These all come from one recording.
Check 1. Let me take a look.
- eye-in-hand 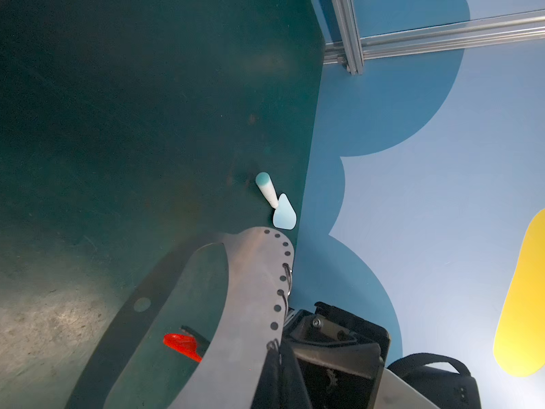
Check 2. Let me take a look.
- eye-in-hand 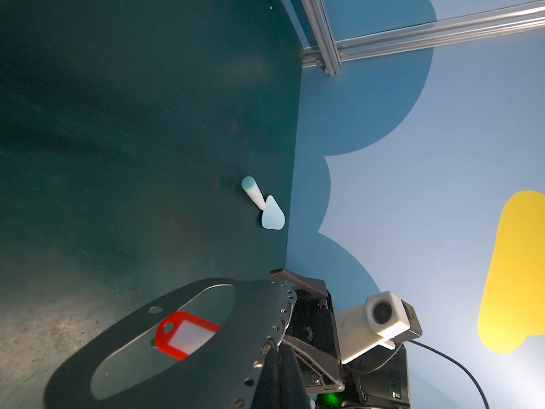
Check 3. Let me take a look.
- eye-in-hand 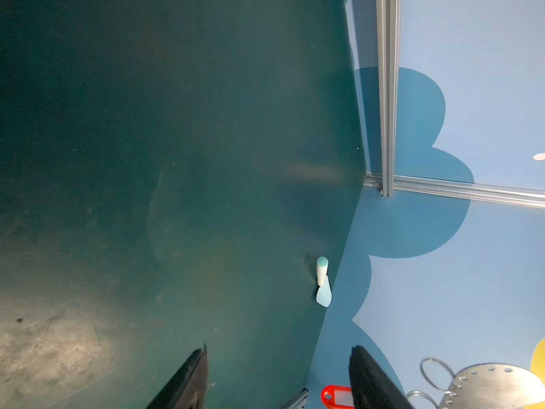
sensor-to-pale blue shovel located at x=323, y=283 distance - 55.9 cm
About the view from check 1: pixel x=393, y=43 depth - 58.1 cm
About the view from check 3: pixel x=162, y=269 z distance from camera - 19.5 cm
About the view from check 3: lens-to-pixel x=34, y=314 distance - 13.0 cm
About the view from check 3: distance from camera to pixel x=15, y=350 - 12.4 cm
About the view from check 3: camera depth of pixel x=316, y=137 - 41.0 cm
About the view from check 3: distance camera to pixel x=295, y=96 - 33.1 cm
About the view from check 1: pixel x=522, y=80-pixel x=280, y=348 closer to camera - pixel x=280, y=348
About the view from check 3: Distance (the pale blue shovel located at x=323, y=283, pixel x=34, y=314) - 52.0 cm
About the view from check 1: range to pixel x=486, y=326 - 50.5 cm
